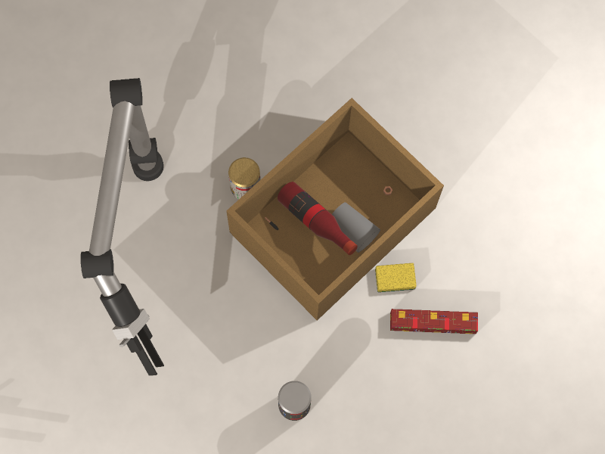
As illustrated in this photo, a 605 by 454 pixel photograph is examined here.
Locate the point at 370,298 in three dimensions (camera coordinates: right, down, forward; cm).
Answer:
(16.0, 16.9, 295.1)

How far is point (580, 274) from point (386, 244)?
483mm

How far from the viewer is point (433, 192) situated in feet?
9.352

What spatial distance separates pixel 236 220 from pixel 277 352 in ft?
1.085

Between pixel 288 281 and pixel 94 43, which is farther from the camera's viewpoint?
pixel 94 43

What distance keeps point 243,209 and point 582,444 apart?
3.099 feet

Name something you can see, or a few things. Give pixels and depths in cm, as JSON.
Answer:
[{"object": "can", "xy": [243, 175], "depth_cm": 292.1}]

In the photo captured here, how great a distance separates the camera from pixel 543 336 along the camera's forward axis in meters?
2.928

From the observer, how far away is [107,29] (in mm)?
3149

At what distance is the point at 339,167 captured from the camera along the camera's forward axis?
119.82 inches

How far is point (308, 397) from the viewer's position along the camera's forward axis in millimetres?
2770

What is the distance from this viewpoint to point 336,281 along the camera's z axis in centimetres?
278.7

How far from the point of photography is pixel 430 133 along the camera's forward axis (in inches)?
121.07

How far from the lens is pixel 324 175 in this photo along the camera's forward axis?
3.037 m

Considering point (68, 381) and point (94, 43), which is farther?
point (94, 43)

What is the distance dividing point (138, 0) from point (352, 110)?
65.7cm

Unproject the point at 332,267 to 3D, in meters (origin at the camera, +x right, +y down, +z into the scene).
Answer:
(0.071, 0.096, 2.969)
